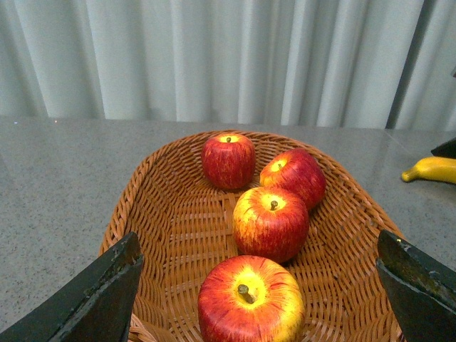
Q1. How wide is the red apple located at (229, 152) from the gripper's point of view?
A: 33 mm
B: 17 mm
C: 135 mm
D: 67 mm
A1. D

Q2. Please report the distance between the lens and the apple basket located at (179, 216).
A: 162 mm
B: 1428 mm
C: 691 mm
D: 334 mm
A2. D

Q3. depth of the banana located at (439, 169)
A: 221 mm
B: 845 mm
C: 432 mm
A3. C

